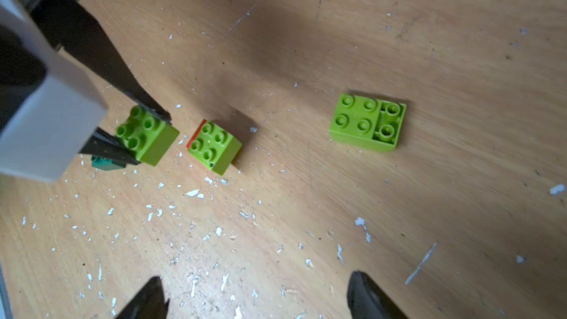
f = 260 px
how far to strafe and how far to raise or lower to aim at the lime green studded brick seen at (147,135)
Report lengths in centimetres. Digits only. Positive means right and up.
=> (-7.5, 0.9)
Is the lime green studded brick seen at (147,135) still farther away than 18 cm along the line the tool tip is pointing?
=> nope
